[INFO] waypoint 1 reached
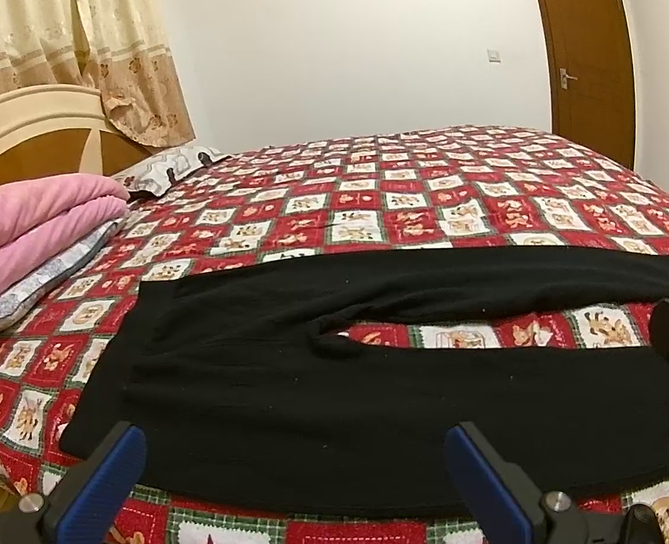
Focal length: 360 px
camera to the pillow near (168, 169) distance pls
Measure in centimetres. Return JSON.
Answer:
{"answer_cm": 112.3}
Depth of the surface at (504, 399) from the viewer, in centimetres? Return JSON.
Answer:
{"answer_cm": 24.7}
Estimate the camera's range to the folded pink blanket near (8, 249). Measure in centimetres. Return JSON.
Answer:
{"answer_cm": 46.3}
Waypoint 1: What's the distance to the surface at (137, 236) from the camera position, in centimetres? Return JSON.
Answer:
{"answer_cm": 72.9}
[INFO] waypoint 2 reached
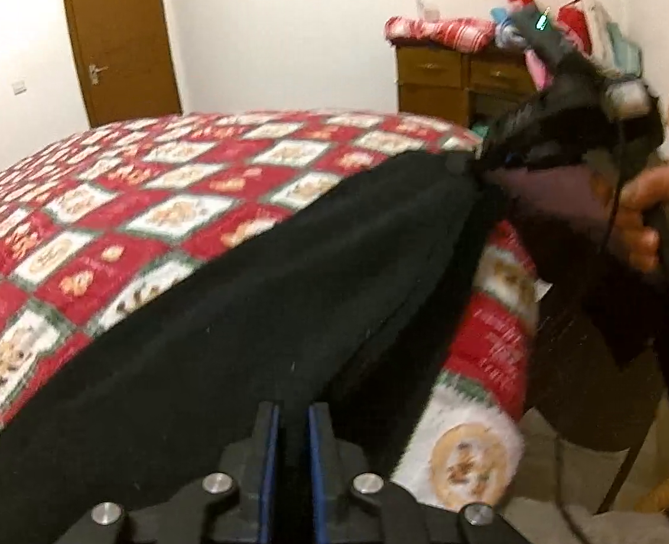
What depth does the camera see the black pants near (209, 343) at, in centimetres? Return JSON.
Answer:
{"answer_cm": 16.4}
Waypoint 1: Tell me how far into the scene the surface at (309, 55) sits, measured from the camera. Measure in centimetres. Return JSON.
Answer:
{"answer_cm": 205.6}
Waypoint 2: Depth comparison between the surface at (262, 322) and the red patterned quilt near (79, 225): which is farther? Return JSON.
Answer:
{"answer": "red patterned quilt near (79, 225)"}
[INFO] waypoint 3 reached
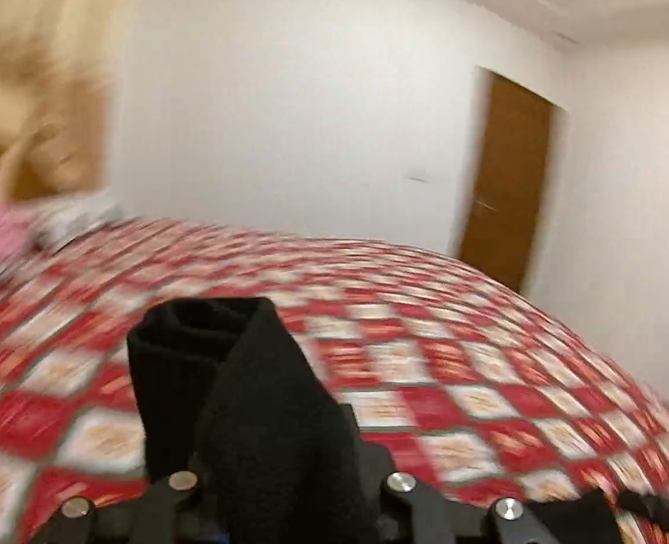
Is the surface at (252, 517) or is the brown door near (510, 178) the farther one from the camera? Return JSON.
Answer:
{"answer": "brown door near (510, 178)"}
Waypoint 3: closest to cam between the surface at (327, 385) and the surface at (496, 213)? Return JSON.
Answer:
{"answer": "surface at (327, 385)"}
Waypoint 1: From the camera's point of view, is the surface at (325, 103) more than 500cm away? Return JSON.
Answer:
{"answer": false}
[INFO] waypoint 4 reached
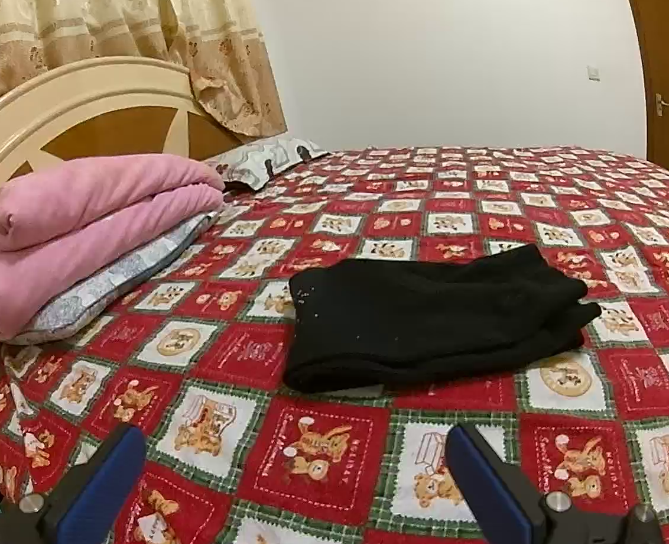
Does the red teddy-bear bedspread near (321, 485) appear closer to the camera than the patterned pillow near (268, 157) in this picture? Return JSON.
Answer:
{"answer": true}
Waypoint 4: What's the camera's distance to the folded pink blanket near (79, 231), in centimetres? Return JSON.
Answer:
{"answer_cm": 45.1}
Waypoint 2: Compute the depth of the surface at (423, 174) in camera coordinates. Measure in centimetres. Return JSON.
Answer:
{"answer_cm": 31.1}
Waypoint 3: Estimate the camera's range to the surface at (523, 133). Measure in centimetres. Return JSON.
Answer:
{"answer_cm": 258.6}
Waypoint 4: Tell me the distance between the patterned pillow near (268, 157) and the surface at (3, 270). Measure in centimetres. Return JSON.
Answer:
{"answer_cm": 87.0}
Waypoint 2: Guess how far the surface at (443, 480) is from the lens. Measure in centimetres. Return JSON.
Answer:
{"answer_cm": 14.6}
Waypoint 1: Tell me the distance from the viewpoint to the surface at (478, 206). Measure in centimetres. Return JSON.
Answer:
{"answer_cm": 61.0}
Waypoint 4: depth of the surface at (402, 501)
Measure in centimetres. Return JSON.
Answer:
{"answer_cm": 18.9}
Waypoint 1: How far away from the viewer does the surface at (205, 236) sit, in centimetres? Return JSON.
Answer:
{"answer_cm": 65.2}
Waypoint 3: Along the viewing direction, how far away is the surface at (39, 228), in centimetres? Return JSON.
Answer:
{"answer_cm": 74.2}
